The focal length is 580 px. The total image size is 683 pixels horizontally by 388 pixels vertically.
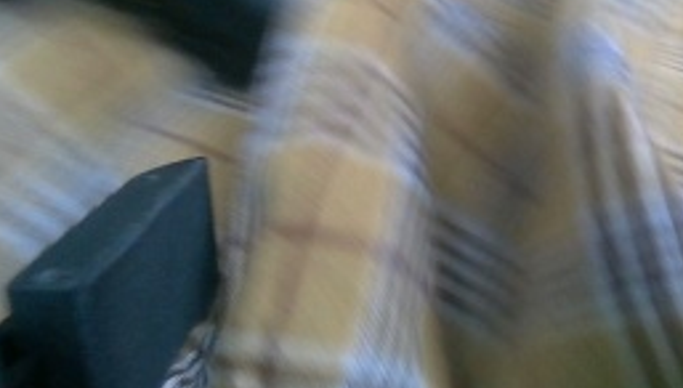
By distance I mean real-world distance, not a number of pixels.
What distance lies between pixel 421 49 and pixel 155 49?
0.07 metres

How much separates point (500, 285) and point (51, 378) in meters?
0.09

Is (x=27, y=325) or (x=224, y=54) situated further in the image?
(x=224, y=54)

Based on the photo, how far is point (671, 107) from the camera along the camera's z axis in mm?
168

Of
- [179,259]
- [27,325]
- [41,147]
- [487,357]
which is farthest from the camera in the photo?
[41,147]

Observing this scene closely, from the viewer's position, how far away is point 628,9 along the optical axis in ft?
0.62

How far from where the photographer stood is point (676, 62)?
18.1cm

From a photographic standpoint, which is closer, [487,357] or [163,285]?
[163,285]

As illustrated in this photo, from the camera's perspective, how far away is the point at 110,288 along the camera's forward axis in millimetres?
65

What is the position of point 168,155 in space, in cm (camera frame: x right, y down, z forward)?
(-3.7, -0.9, 13.0)

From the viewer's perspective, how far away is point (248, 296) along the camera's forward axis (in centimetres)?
9.7

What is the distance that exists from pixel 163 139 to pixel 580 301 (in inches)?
3.80

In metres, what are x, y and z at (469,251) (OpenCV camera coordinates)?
(0.029, 0.013, 0.130)

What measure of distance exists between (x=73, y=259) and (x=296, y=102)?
80 millimetres

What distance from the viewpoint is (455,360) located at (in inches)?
4.54

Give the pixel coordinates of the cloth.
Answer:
[376,275]

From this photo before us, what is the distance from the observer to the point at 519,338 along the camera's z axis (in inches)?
4.34

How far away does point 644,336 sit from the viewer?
3.62 inches
